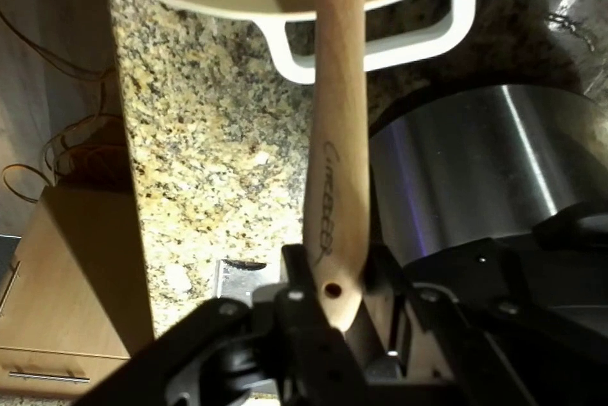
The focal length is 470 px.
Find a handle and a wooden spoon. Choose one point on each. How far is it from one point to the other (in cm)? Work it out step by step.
Handle: at (415, 46), depth ≈ 19.1 cm
Wooden spoon: at (335, 214), depth ≈ 16.3 cm
Offset in the image plane ≈ 7.9 cm
Depth offset = 19.1 − 16.3 = 2.8 cm
Distance = √(offset in the image plane² + depth offset²) = √(7.9² + 2.8²) = 8.4 cm
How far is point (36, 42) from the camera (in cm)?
133.6
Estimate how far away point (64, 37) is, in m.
1.32
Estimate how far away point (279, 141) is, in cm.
45.1
